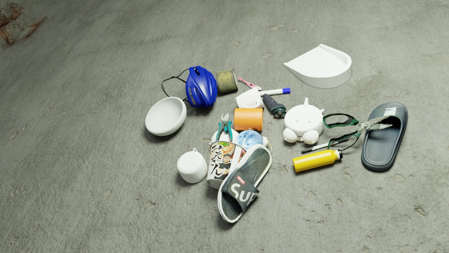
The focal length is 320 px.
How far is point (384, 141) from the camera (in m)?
0.922
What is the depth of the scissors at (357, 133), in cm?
96.5
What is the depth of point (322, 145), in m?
1.018
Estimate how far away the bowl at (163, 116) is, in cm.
127.6
